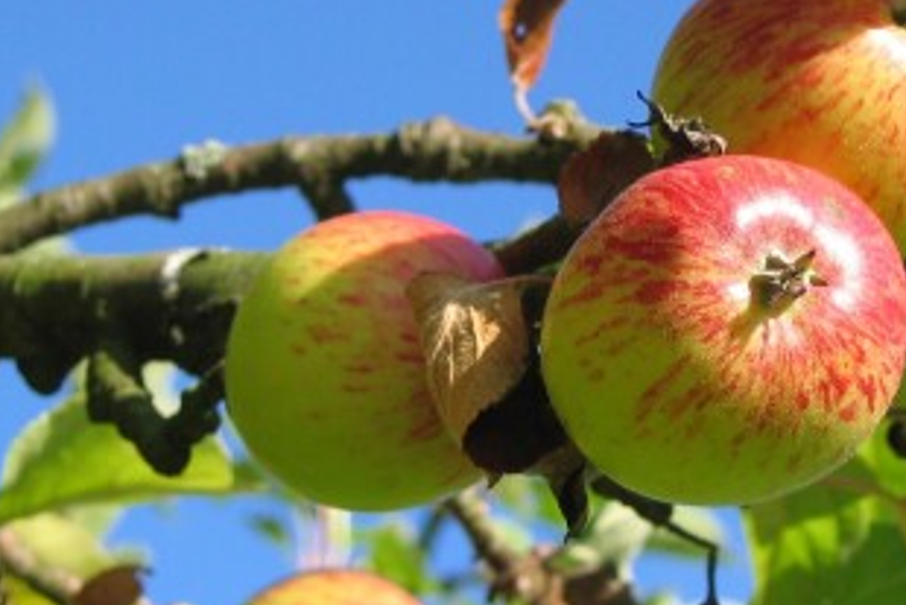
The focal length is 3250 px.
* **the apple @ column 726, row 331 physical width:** 6.9cm.
